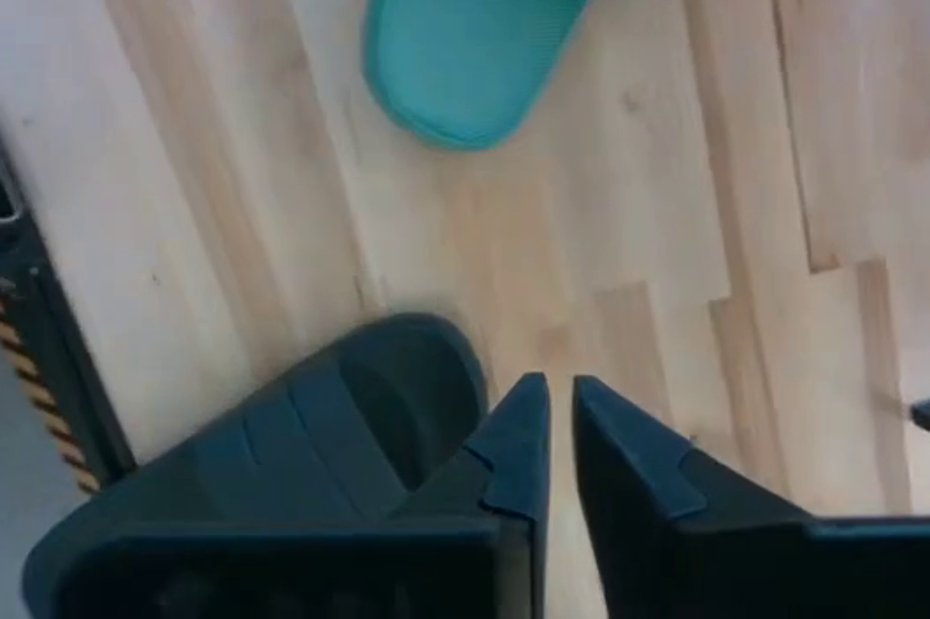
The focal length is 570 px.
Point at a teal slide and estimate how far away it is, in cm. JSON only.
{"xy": [469, 58], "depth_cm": 24.5}
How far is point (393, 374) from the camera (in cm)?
26.8
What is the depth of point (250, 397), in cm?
27.9
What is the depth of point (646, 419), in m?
0.084
